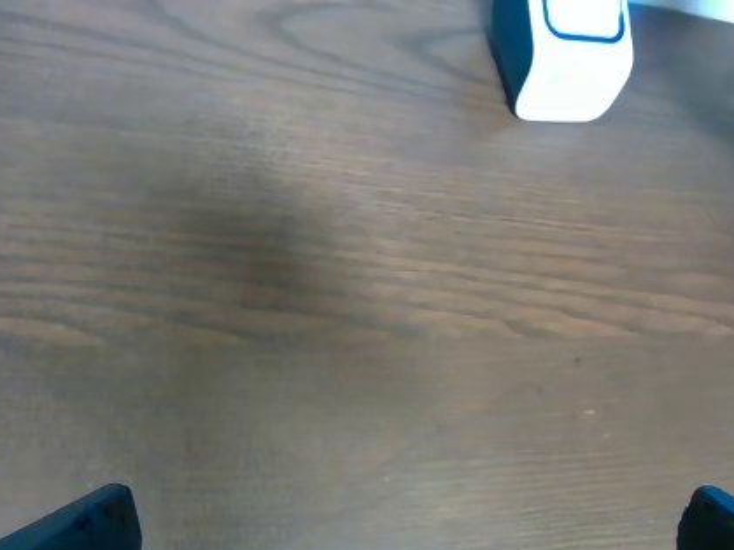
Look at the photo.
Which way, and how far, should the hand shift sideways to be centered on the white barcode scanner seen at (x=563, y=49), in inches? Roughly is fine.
4in to the right
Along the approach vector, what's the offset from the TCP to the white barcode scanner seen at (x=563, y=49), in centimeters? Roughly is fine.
37cm
